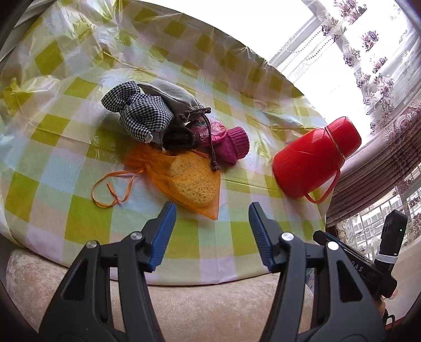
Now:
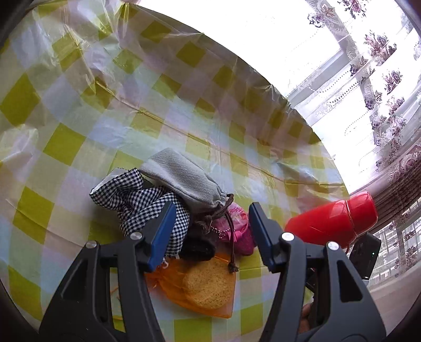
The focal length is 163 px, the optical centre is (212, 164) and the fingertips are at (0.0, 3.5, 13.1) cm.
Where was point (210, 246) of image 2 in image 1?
[189, 133]
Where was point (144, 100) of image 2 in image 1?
[141, 62]
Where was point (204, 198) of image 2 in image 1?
[183, 100]
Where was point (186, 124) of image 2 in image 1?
[174, 77]
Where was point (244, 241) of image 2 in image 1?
[224, 146]
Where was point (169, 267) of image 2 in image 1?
[154, 151]
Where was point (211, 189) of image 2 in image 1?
[189, 96]
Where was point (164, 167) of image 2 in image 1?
[155, 85]
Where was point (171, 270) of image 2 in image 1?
[157, 155]
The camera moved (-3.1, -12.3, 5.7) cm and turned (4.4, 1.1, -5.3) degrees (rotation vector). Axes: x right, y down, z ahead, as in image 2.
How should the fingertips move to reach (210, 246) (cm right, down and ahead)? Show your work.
In image 1: (189, 133)
Lens distortion: too large to triangulate
Depth by eye ≈ 17.0 cm
Right of the camera ≈ -0.2 cm
Down from the camera ≈ 9.5 cm
Offset = (right, down, depth) - fingertips = (-0.2, 9.5, 17.0) - (0.0, 3.5, 13.1) = (-0.2, 6.0, 3.9) cm
If I closed now, would that point be between the fingertips? no
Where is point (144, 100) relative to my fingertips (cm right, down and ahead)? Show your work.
In image 1: (141, 62)
Lens distortion: too large to triangulate
Depth by eye ≈ 28.4 cm
Right of the camera ≈ -13.5 cm
Down from the camera ≈ -12.7 cm
Offset = (right, down, depth) - fingertips = (-13.5, -12.7, 28.4) - (0.0, 3.5, 13.1) = (-13.5, -16.2, 15.3) cm
If I closed now, would that point be between the fingertips? no
